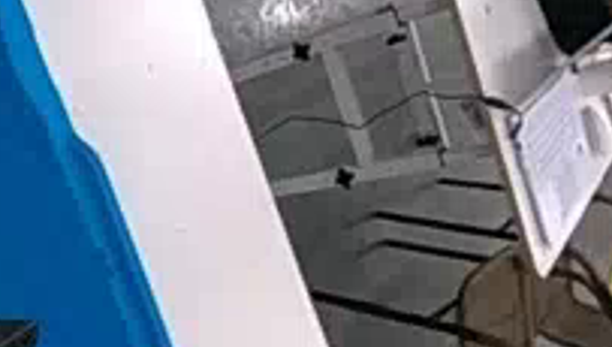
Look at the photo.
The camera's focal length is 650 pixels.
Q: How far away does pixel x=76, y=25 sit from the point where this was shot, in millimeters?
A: 371 millimeters
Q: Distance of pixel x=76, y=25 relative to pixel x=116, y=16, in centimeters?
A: 3.1 centimeters
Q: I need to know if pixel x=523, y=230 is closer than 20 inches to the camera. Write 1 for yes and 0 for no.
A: 0
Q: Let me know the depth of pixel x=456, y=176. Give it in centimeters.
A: 252.8 centimeters
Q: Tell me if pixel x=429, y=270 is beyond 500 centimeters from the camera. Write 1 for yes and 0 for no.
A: 0
